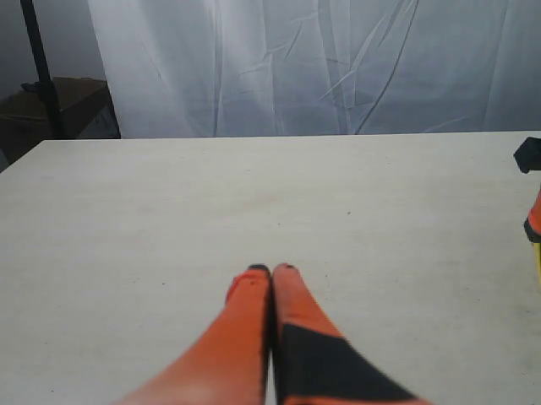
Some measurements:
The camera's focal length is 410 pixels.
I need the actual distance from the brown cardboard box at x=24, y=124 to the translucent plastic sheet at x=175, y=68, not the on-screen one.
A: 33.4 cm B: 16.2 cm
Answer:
A
